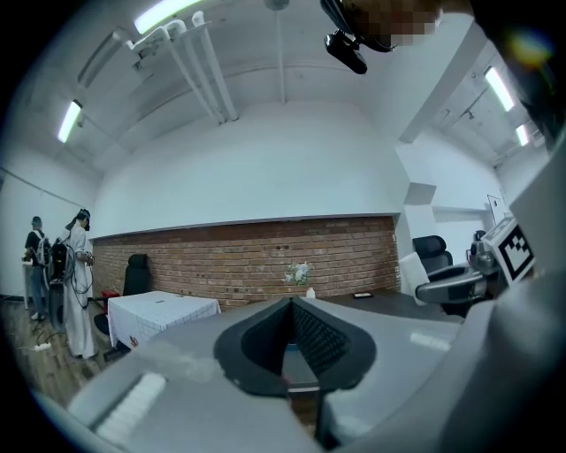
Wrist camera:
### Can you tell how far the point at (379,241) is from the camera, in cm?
approx. 103.1 cm

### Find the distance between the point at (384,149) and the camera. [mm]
approx. 1058 mm

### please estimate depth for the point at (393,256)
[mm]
approx. 989 mm

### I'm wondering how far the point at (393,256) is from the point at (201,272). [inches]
approx. 68.6 in

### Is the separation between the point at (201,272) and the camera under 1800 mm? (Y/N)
Y

